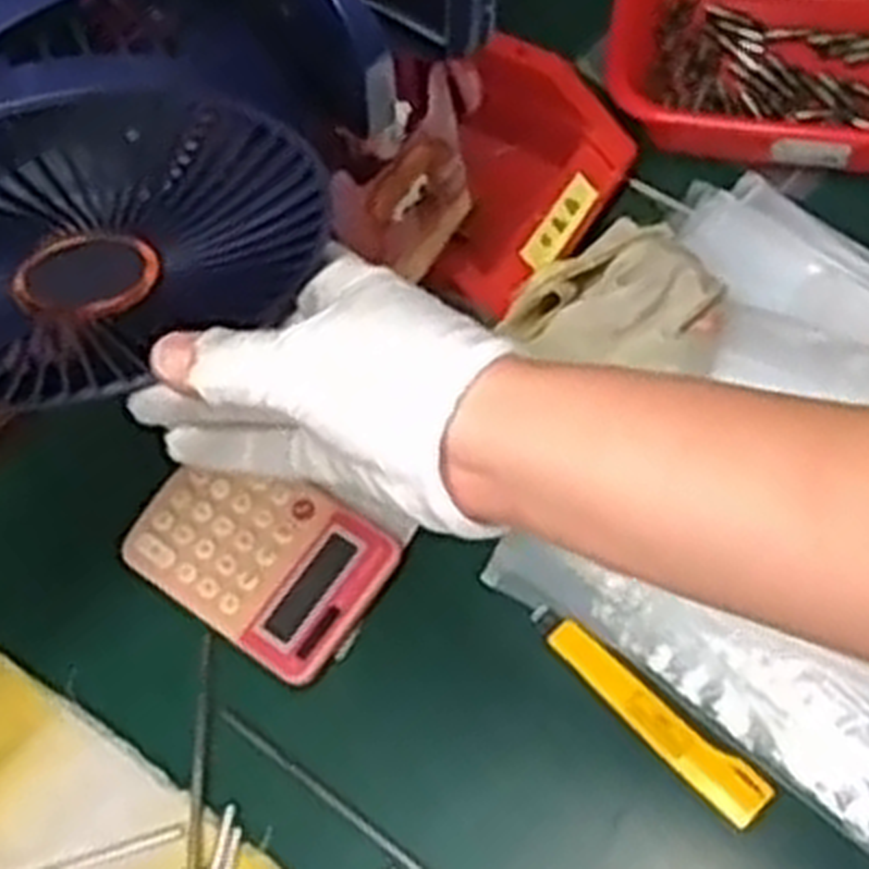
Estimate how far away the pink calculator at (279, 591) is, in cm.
64.1
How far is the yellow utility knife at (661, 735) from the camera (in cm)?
59.8
